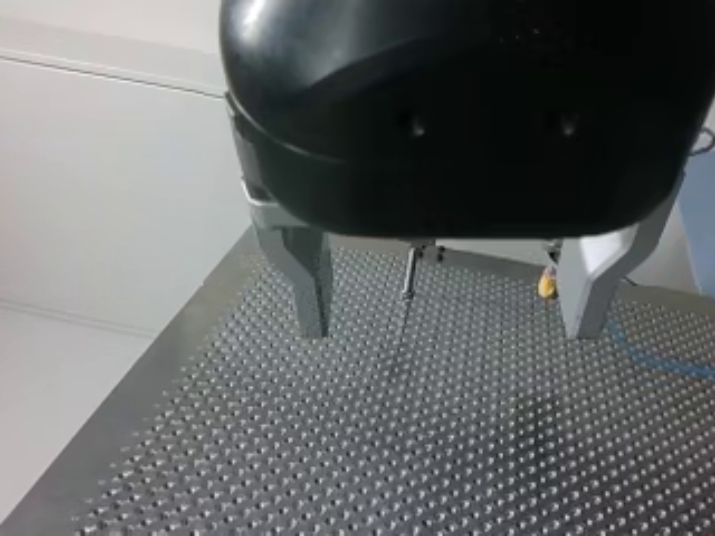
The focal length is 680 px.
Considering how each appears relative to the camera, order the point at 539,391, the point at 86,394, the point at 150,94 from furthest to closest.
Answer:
the point at 86,394
the point at 150,94
the point at 539,391

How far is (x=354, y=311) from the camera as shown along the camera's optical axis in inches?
33.17

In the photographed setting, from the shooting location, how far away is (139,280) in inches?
69.28

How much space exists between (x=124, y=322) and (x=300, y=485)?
1.373 meters

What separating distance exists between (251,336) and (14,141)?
114.5 cm

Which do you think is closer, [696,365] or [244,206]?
[696,365]

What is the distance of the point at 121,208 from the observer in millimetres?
1664

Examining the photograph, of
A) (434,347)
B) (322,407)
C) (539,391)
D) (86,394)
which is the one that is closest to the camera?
(322,407)

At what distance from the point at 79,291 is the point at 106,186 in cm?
34.0

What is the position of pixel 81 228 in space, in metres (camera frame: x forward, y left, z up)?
(1.718, 0.674, 0.095)

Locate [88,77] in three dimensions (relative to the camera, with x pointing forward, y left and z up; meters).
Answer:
(1.510, 0.574, 0.408)

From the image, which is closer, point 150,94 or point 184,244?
point 150,94

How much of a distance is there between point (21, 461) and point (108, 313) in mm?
463

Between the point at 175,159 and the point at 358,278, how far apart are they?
0.806 metres

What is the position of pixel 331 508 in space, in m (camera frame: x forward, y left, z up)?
(0.575, 0.022, -0.204)

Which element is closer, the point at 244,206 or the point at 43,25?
the point at 244,206

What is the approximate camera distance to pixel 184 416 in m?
0.655

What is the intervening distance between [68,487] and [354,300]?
40.2 cm

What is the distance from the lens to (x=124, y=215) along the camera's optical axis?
167.2 cm

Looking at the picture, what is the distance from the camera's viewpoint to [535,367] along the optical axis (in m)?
0.780

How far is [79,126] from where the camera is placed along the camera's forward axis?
5.166ft

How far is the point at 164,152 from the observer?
1.561 metres

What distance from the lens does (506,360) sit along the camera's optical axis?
2.579 feet
